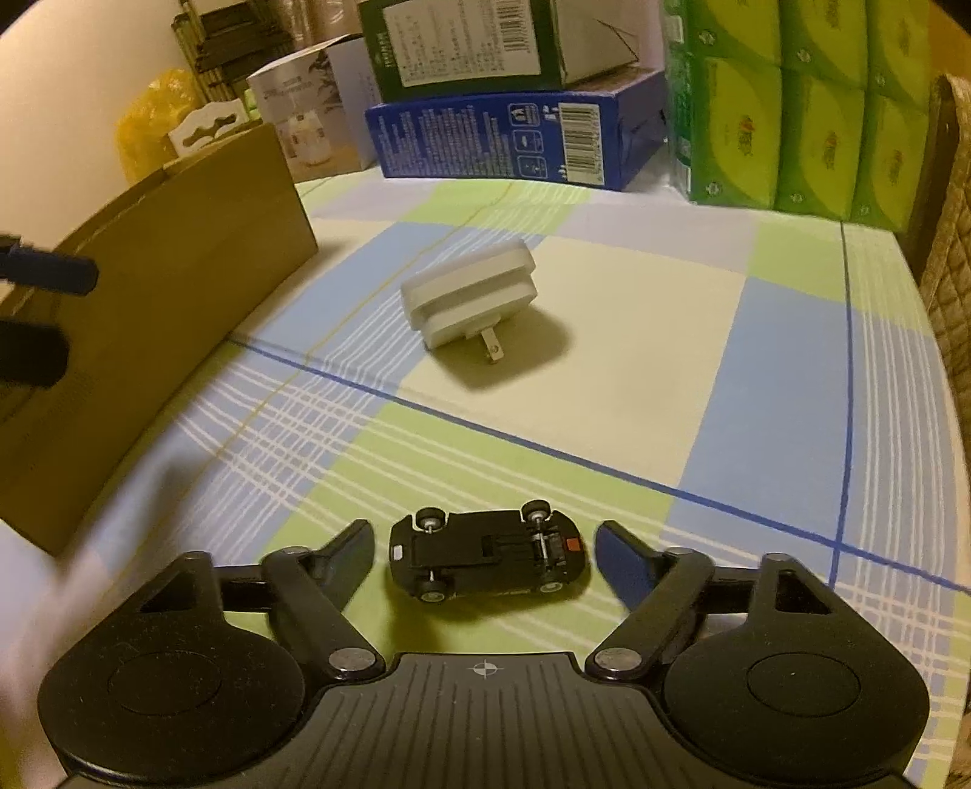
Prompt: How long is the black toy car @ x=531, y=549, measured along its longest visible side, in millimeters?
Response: 67

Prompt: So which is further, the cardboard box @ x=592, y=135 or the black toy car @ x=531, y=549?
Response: cardboard box

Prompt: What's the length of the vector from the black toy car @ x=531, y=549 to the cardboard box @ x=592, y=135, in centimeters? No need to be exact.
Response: 33

